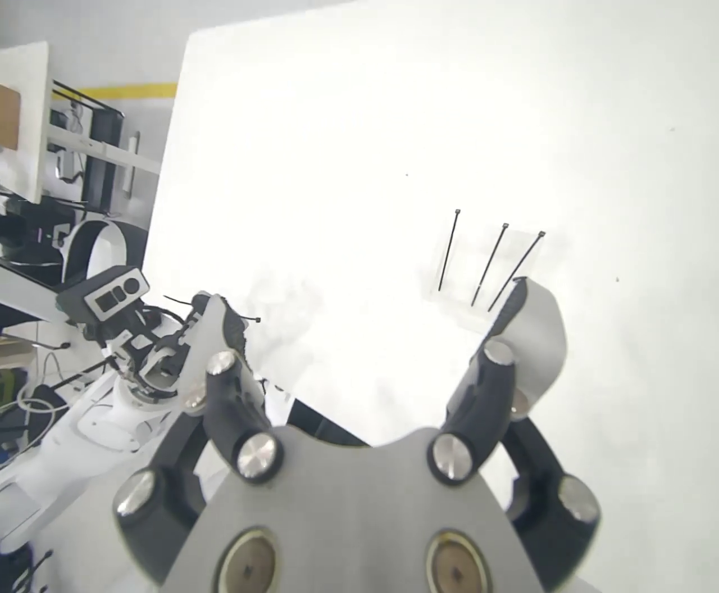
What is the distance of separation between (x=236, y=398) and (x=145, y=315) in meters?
0.311

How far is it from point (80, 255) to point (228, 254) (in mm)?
1646

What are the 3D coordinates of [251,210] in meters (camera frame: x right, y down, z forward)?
(-0.222, -0.117, 0.438)

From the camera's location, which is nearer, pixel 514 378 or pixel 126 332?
pixel 514 378

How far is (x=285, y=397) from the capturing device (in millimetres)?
424

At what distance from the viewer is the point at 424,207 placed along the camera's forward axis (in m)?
0.323

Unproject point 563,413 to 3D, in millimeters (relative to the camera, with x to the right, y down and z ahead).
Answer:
(191, 139, 257)

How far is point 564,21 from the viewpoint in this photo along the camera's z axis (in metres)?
0.258

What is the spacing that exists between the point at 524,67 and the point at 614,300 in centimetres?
26.4

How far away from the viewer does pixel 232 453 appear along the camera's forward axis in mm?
59

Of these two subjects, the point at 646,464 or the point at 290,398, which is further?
the point at 290,398

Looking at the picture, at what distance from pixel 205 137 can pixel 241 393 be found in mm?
592

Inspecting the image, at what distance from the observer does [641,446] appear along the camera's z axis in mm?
231

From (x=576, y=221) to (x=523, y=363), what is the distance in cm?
25.8

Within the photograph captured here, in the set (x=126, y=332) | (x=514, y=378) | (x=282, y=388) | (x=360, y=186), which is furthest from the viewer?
(x=282, y=388)

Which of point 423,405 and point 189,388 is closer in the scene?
point 189,388

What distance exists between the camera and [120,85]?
6.065 ft

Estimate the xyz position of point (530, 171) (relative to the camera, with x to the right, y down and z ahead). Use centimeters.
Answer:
(16.9, -11.7, 27.6)

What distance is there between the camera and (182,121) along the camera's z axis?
1.683ft

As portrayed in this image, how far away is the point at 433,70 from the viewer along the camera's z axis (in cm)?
31.4

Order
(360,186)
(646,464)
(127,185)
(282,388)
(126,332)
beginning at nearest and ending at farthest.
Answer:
(646,464) < (126,332) < (360,186) < (282,388) < (127,185)

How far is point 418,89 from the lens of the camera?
323mm
